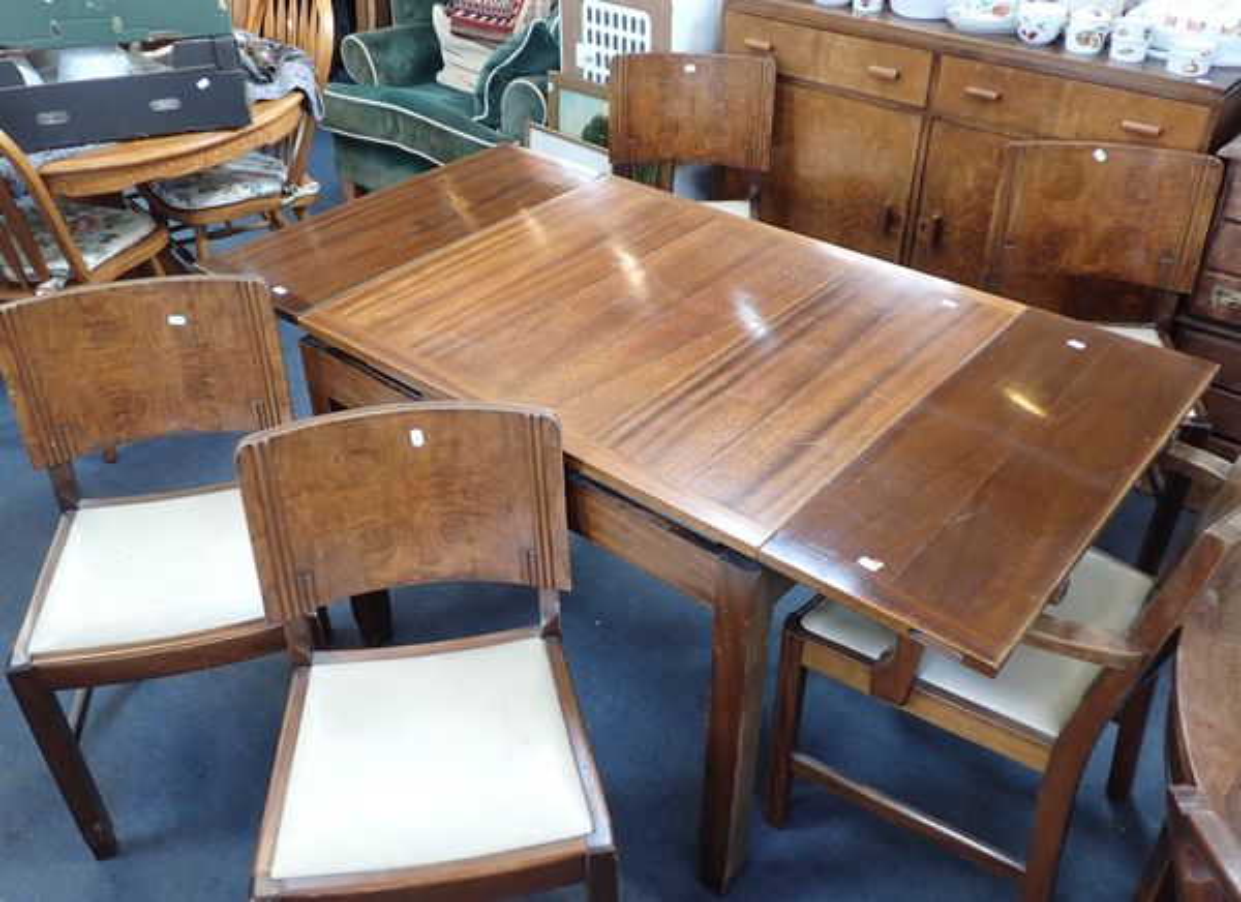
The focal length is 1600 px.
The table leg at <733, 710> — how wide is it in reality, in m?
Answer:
approximately 0.08 m
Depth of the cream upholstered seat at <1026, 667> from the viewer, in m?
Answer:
approximately 2.48 m
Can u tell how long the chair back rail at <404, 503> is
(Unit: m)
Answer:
approximately 0.47 m
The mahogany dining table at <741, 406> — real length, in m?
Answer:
approximately 1.48 m
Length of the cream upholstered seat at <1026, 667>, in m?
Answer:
approximately 0.50 m
